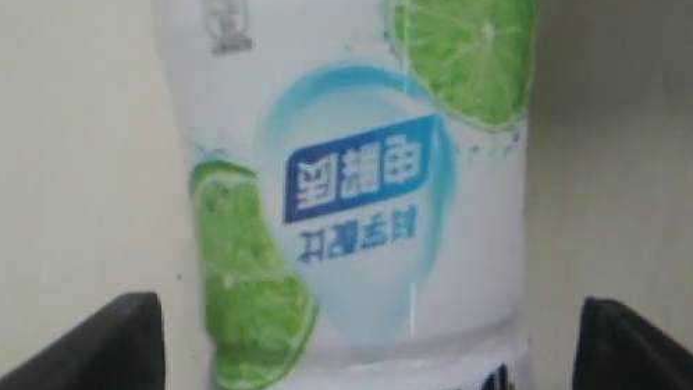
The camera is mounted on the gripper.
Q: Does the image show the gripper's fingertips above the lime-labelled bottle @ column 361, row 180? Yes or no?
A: No
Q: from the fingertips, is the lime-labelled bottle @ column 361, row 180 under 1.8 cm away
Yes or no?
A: No
